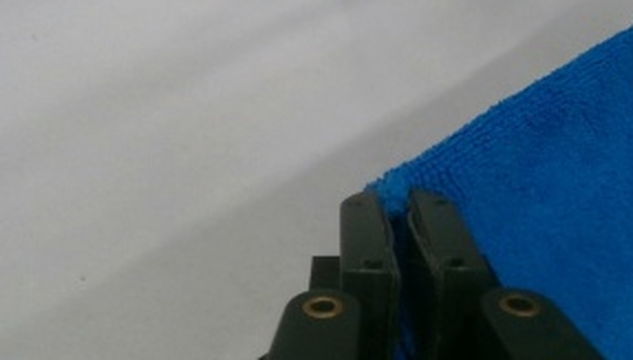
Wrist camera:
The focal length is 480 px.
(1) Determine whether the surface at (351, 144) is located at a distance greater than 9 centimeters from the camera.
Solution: yes
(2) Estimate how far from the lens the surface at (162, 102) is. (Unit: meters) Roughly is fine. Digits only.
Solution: 0.17
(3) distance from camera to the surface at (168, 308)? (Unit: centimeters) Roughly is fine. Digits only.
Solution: 13
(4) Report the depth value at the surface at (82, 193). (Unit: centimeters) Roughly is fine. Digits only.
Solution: 15
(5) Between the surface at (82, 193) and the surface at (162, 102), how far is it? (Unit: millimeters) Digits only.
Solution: 42
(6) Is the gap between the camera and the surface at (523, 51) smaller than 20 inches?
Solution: yes
